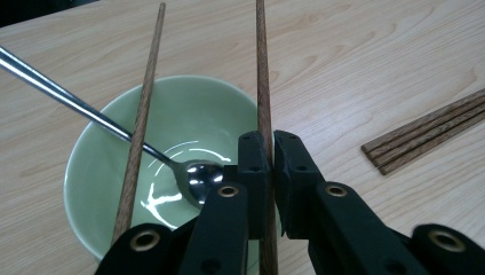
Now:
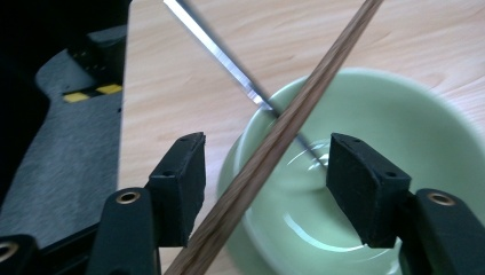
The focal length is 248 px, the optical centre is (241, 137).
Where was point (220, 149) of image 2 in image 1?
hidden
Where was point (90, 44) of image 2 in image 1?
out of view
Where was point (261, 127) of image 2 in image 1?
[98, 140]
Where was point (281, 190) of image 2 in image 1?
[147, 195]
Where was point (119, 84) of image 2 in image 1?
hidden
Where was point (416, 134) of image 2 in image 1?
[237, 120]
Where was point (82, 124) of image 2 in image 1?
out of view
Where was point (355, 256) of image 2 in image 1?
hidden
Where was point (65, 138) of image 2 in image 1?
out of view
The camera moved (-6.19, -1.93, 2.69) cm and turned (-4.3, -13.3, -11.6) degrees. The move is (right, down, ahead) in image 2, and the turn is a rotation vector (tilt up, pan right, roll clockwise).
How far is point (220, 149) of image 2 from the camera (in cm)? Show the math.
In image 1: hidden, so can't triangulate
Depth by eye ≈ 21.2 cm
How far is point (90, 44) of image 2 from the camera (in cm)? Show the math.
In image 1: out of view, so can't triangulate
Depth by eye ≈ 109.3 cm
